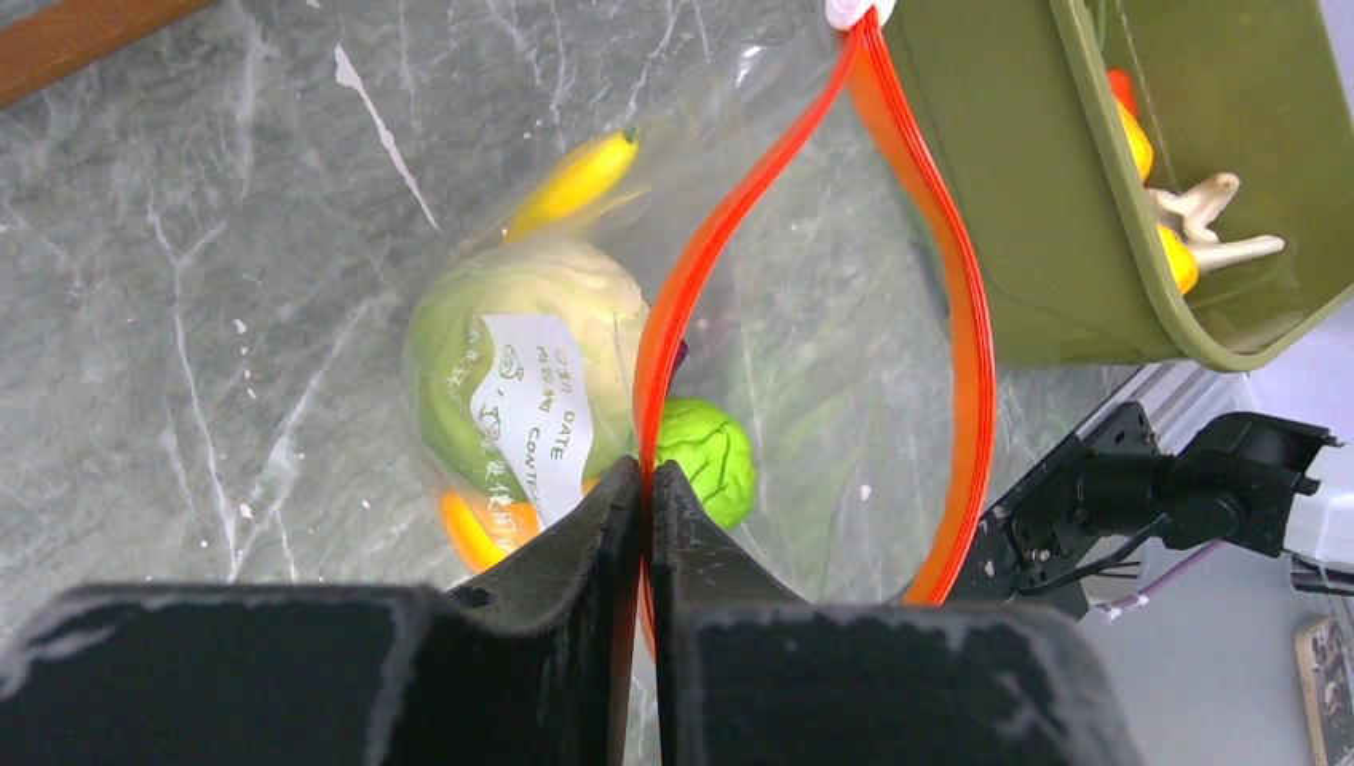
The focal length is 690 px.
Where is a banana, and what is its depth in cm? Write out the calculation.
Position in the image: (594, 166)
Endpoints: (505, 231), (638, 137)
Size in pixels = sqrt((638 - 505)^2 + (231 - 137)^2) = 163 px
Actual size ≈ 6.7 cm
Distance = focal length * actual size / size in pixels = 690 * 6.7 / 163 = 28.4 cm
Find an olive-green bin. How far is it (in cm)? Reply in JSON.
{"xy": [1228, 59], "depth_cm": 49.9}
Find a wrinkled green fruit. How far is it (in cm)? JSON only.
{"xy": [703, 438], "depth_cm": 29.3}
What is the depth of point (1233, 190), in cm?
49.9
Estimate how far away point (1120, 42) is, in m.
0.547
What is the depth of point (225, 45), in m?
0.315
